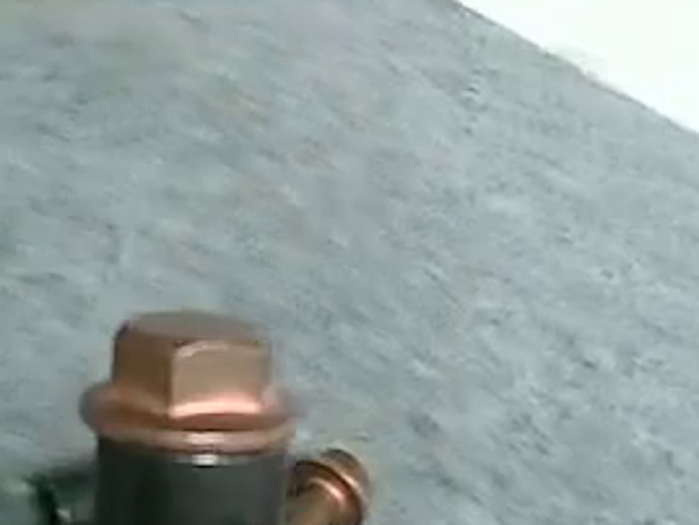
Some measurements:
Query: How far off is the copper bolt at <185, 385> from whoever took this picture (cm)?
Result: Depth: 10.6 cm.
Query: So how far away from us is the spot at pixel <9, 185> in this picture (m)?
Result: Close to 0.319 m.
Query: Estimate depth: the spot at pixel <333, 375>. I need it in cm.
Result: Somewhere near 30.0 cm.
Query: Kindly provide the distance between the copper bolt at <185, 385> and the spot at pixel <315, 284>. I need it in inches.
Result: They're about 8.7 in apart.
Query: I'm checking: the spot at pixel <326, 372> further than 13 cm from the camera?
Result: Yes.
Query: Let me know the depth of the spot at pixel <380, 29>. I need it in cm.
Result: About 46.2 cm.
